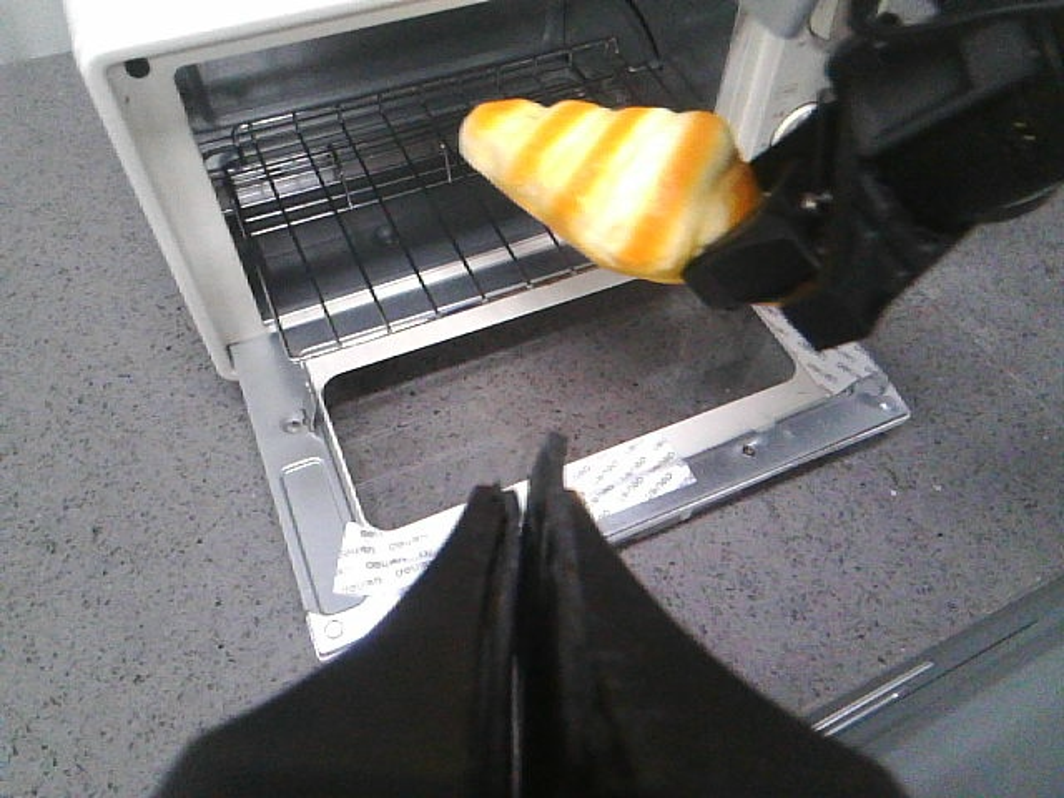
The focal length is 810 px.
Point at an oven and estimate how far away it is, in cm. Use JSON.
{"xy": [408, 331], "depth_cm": 40.5}
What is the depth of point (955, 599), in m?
0.364
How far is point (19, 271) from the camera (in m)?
0.480
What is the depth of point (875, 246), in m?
0.235
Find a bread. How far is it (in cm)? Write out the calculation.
Pixel: (640, 187)
Endpoints: (601, 264), (614, 110)
Apparent size = √((614 − 601)² + (264 − 110)²) = 155 px
Actual size ≈ 6.1 cm
Depth = focal length × actual size ÷ apparent size = 810 × 6.1 ÷ 155 = 31.9 cm
